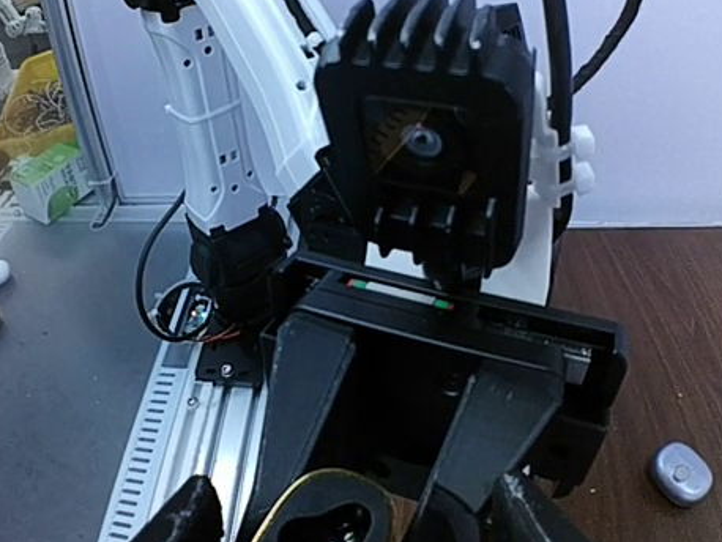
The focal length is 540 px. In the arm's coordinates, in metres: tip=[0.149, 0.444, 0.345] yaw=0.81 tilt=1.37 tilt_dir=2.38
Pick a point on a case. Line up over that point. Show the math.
Case: at (328, 539)
Where the gripper would land: (356, 503)
Error right in the image ≈ -0.005 m
Error up in the image ≈ -0.009 m
Image right, in the arm's axes = (cos(yaw), sin(yaw)) = (cos(0.81), sin(0.81)) = (0.689, 0.724)
Image up, in the arm's axes = (-sin(yaw), cos(yaw)) = (-0.724, 0.689)
Move = error right × image right + error up × image up = -0.005 × (0.689, 0.724) + (-0.009) × (-0.724, 0.689) = (0.003, -0.010) m
Target = tip + move = (0.149, 0.444) + (0.003, -0.010) = (0.152, 0.434) m
Length of the move = √(0.003² + (-0.010)²) = 0.010 m
Lined up before the move (within 0.02 m)? 0.010 < 0.02, so yes
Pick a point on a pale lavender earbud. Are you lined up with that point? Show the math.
Pale lavender earbud: at (680, 473)
Where the gripper would land: (356, 503)
Error right in the image ≈ 0.275 m
Error up in the image ≈ 0.127 m
Image right, in the arm's axes = (cos(yaw), sin(yaw)) = (cos(0.81), sin(0.81)) = (0.689, 0.724)
Image up, in the arm's axes = (-sin(yaw), cos(yaw)) = (-0.724, 0.689)
Move = error right × image right + error up × image up = 0.275 × (0.689, 0.724) + 0.127 × (-0.724, 0.689) = (0.098, 0.287) m
Target = tip + move = (0.149, 0.444) + (0.098, 0.287) = (0.247, 0.731) m
Length of the move = √(0.098² + 0.287²) = 0.303 m
Lined up (within 0.02 m)? 0.303 ≥ 0.02, so no
